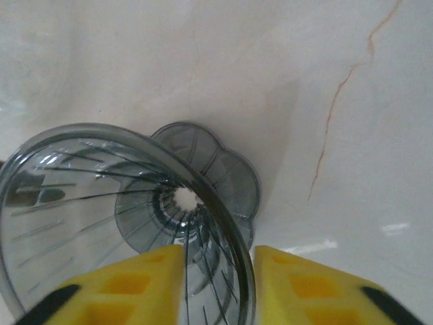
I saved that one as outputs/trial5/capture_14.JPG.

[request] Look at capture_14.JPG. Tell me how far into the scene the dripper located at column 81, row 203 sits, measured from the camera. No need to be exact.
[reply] 5 inches.
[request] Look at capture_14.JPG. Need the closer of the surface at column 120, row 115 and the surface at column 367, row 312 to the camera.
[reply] The surface at column 367, row 312.
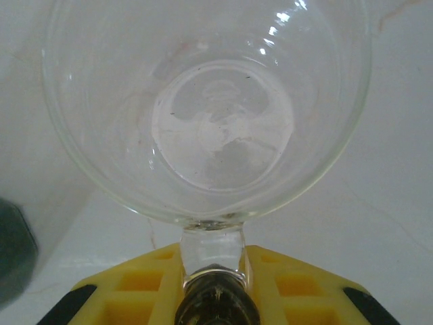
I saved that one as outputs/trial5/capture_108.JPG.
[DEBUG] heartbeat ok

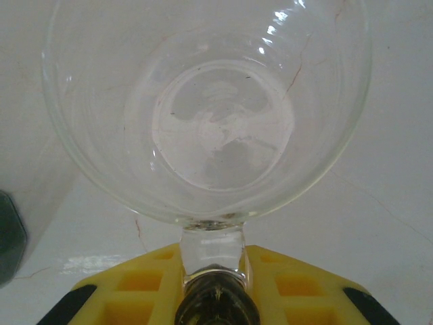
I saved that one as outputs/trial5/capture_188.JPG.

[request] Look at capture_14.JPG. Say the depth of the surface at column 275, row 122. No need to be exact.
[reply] 6 inches.
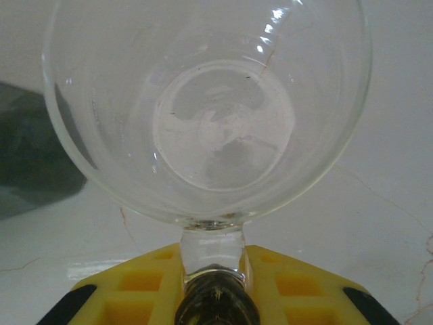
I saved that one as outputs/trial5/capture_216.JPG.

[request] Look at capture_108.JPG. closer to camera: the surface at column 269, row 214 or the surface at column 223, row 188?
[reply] The surface at column 223, row 188.
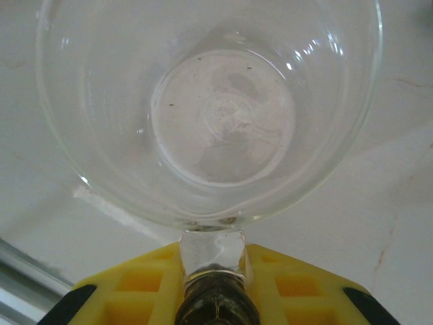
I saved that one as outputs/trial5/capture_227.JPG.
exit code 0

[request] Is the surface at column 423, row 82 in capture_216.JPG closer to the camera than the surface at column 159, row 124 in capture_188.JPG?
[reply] No.
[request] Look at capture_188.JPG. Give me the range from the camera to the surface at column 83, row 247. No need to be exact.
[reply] 8 inches.
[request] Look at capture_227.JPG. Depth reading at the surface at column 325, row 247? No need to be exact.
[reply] 6 inches.
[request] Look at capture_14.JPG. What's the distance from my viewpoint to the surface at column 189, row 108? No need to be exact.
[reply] 6 inches.
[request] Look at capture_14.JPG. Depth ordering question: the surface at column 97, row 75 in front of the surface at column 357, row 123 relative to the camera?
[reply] No.
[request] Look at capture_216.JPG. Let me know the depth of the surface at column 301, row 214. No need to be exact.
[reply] 8 inches.
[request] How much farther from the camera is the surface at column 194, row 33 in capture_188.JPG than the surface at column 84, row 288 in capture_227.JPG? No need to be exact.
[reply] 4 inches.
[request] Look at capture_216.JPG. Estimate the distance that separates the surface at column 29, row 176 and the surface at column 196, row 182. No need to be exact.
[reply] 6 inches.
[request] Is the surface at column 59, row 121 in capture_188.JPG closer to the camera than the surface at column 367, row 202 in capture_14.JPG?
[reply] No.
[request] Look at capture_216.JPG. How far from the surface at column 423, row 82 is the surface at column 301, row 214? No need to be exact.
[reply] 5 inches.
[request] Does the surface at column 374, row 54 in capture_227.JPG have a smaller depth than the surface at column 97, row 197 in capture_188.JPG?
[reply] Yes.
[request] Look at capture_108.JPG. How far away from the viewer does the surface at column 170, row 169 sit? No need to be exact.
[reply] 7 inches.
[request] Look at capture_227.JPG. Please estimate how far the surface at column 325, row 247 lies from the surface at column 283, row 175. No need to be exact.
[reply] 2 inches.
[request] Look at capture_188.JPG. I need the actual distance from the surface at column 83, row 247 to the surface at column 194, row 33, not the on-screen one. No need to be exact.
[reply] 7 inches.
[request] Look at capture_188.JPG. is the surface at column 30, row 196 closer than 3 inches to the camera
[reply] No.
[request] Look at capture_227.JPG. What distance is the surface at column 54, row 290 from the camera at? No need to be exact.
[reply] 7 inches.
